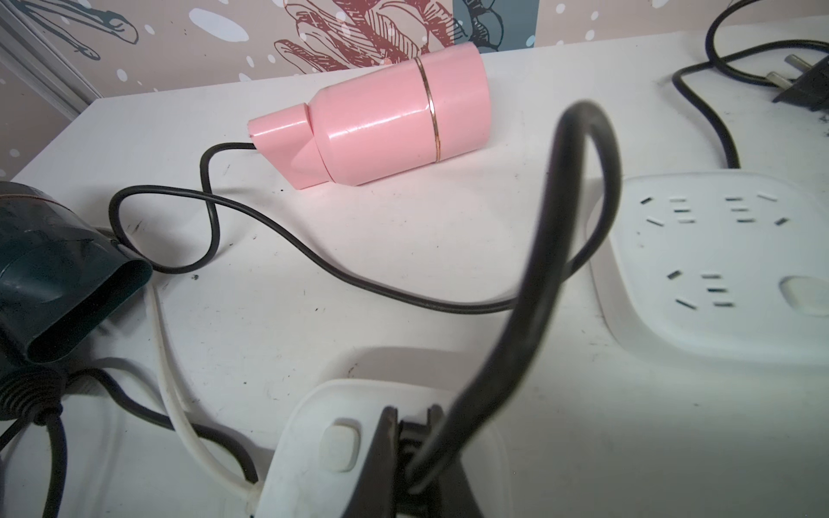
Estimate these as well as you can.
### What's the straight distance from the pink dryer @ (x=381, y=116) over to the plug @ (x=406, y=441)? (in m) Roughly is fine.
0.17 m

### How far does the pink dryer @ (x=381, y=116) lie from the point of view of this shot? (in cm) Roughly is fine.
19 cm

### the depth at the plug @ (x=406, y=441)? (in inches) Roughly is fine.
3 in

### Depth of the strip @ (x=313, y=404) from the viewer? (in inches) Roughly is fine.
5 in

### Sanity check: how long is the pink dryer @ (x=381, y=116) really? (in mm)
155 mm

